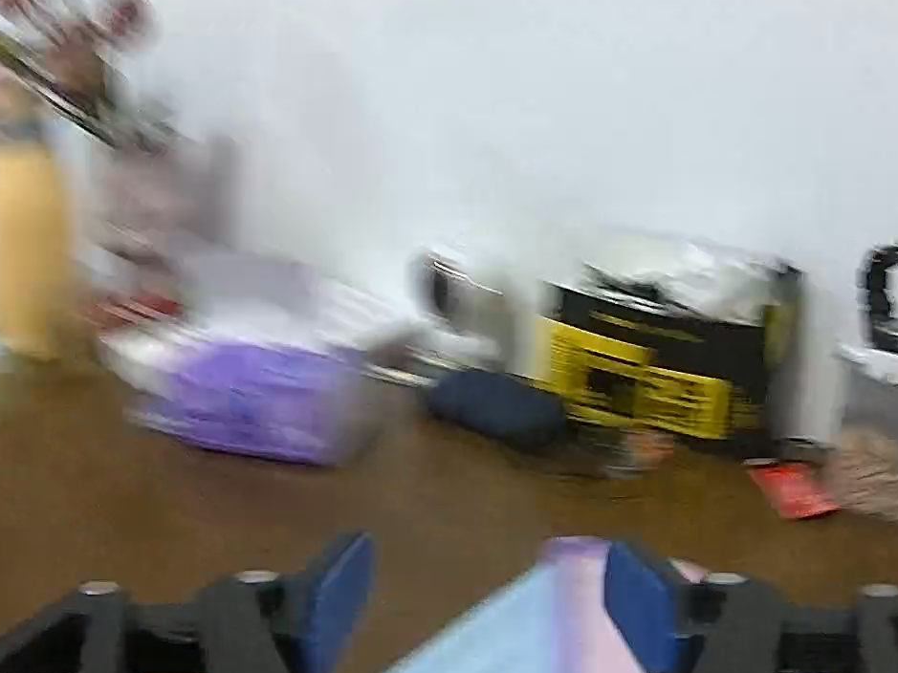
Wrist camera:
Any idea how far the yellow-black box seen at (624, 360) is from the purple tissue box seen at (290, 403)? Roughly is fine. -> About 25 centimeters, straight-line.
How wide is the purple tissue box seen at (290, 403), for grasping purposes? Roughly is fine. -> Somewhere near 8 centimeters.
